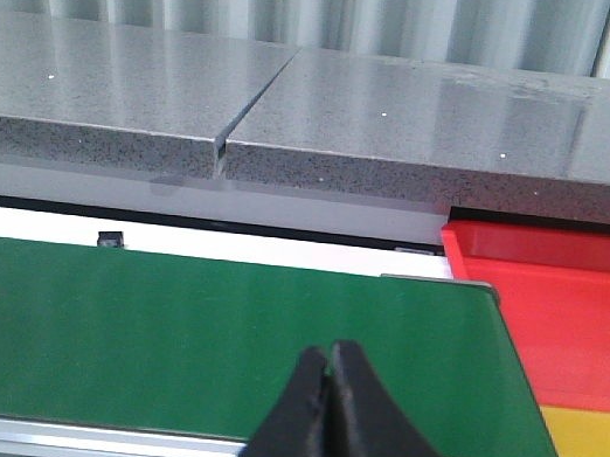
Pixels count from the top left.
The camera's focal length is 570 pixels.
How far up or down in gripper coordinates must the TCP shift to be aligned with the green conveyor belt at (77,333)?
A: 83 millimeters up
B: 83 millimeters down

B

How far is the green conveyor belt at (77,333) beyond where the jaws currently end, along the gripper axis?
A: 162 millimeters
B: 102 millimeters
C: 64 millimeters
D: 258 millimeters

A

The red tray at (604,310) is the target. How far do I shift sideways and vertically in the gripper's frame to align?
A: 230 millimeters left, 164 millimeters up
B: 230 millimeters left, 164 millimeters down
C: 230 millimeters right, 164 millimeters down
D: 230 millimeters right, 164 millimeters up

C

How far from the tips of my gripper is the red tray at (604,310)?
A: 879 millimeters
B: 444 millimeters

B

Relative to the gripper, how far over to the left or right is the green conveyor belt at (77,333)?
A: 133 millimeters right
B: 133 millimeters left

B

